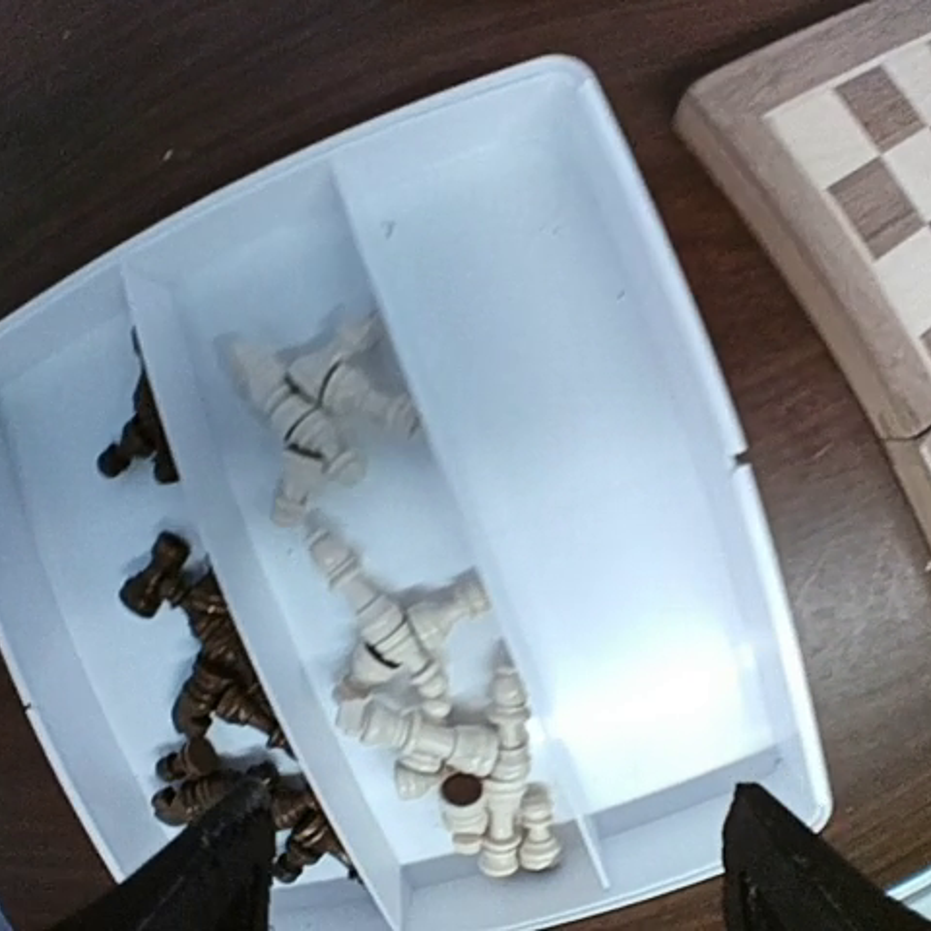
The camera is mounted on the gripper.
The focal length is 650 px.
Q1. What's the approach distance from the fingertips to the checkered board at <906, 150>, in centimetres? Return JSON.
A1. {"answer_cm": 15.5}

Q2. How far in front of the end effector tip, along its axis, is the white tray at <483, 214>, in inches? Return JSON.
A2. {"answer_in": 6.6}

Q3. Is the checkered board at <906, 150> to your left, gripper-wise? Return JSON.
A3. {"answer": false}

